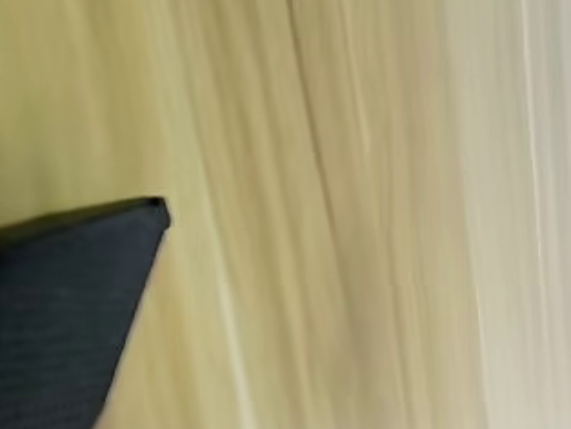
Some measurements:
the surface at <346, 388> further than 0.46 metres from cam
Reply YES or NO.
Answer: NO
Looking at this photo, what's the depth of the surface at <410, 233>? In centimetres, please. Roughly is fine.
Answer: 22 centimetres
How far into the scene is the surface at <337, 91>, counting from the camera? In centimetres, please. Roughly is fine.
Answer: 18 centimetres
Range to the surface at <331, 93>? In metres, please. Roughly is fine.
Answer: 0.18 metres
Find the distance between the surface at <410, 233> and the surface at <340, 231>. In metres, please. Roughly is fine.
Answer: 0.05 metres
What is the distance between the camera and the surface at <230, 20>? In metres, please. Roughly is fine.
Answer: 0.14 metres
